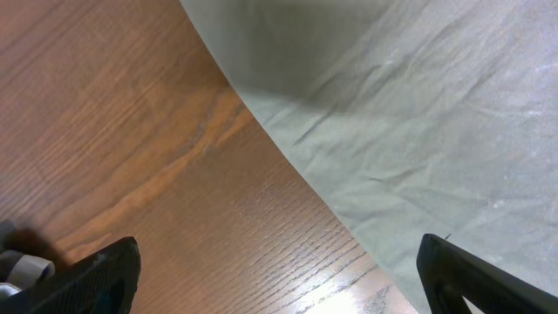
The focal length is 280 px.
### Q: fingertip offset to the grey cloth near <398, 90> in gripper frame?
8.9 centimeters to the right, 2.9 centimeters up and 14.0 centimeters forward

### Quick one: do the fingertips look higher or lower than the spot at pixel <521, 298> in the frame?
higher

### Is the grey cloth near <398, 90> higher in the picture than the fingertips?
yes

